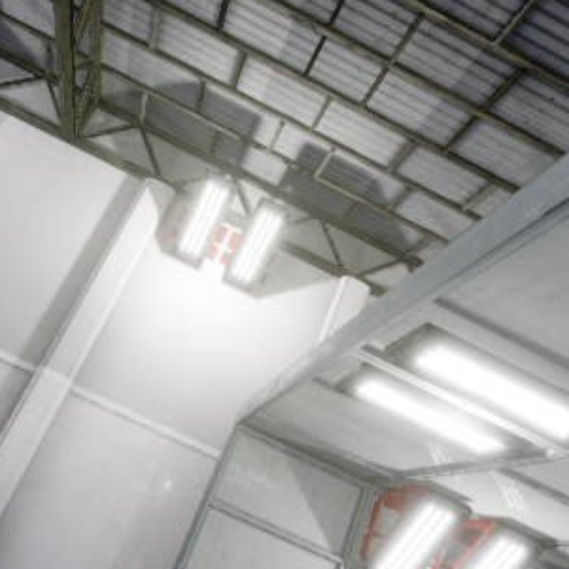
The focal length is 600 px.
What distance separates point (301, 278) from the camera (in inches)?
443

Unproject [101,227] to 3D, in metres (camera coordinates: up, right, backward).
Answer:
(0.96, -3.23, -10.41)

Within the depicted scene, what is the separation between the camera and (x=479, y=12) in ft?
24.9

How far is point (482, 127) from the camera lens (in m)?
9.00

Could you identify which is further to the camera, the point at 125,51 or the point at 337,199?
the point at 337,199

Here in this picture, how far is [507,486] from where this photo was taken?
6.27 m

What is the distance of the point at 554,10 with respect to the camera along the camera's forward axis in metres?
7.30

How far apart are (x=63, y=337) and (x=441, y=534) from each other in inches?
242

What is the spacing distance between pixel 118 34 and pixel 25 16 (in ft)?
6.08

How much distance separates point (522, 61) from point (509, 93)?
1.89 feet

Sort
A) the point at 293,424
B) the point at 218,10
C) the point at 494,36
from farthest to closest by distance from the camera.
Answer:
the point at 218,10 → the point at 494,36 → the point at 293,424

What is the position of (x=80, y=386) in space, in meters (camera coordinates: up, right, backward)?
(-1.64, -3.27, -9.30)

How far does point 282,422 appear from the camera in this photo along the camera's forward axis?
7268mm

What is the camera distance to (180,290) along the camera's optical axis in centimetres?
1043

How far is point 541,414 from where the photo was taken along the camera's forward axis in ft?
14.3

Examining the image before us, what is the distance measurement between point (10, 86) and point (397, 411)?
9.43 metres

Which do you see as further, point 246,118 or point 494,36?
point 246,118

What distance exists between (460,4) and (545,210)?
225 inches

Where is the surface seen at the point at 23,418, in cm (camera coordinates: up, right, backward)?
(-203, -393, -865)

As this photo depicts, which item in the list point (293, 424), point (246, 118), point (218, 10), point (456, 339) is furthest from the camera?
point (246, 118)

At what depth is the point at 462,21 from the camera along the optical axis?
7.76m

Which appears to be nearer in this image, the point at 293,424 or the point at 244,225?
the point at 293,424

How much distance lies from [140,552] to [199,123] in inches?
288
